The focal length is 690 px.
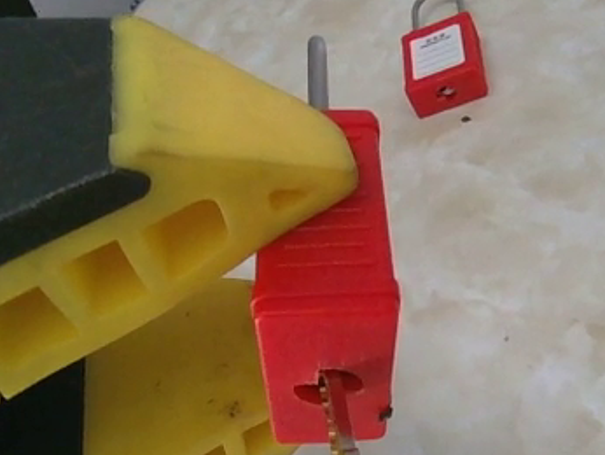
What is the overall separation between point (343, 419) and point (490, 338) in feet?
0.626

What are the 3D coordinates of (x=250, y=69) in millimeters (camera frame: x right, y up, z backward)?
(-33, 104, -473)

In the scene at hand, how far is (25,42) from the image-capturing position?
0.103 meters

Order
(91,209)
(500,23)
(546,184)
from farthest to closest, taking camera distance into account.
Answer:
(500,23)
(546,184)
(91,209)

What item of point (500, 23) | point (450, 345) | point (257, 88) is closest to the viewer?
point (257, 88)

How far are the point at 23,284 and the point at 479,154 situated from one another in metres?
0.278

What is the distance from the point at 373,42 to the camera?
423 millimetres

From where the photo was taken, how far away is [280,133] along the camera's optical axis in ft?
0.328

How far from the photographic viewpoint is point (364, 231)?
101 mm

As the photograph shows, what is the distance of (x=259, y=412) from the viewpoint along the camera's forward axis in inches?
4.87

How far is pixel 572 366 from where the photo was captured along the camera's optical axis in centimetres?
25.0

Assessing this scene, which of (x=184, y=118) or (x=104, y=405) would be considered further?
(x=104, y=405)

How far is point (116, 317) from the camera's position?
93 millimetres

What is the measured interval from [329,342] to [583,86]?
27.4 centimetres

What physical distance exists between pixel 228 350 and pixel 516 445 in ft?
0.510

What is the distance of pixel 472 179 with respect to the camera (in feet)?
1.069

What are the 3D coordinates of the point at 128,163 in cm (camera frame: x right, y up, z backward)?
(-2.0, 0.7, -8.3)

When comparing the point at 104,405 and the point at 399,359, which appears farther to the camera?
the point at 399,359

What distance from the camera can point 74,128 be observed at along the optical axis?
8.8cm

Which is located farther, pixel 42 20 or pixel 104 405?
pixel 104 405

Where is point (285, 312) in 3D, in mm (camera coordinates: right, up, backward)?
(-2, -12, -94)
